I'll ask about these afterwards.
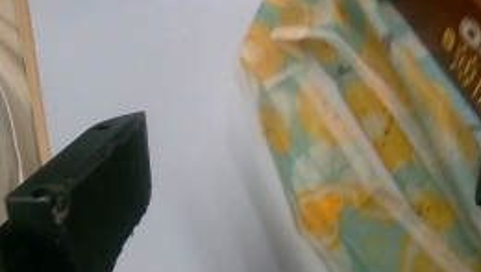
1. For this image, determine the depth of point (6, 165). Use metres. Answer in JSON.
{"result_m": 0.248}
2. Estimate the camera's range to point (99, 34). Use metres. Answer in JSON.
{"result_m": 0.257}
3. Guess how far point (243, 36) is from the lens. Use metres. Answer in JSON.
{"result_m": 0.242}
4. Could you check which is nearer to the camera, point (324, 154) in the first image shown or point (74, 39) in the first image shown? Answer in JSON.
{"result": "point (324, 154) in the first image shown"}
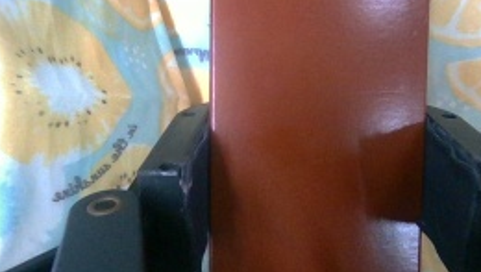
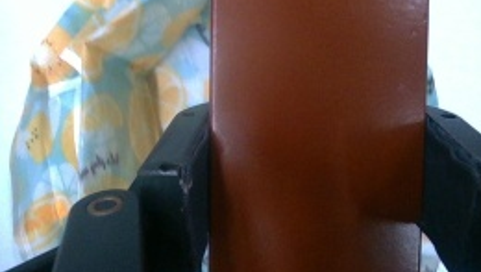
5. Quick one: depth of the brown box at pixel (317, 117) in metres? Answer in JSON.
{"result_m": 0.076}
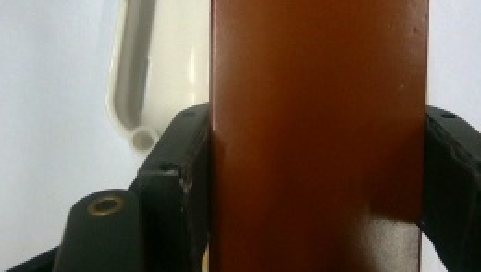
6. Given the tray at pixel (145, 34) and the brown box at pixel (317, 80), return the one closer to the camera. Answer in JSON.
{"result": "brown box"}
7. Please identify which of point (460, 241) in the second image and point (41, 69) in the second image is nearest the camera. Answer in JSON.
{"result": "point (460, 241) in the second image"}
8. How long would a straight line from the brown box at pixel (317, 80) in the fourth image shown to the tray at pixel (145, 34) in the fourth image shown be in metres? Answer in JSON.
{"result_m": 0.223}
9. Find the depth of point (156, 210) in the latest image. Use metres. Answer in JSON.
{"result_m": 0.066}
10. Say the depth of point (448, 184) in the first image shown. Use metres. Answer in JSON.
{"result_m": 0.154}
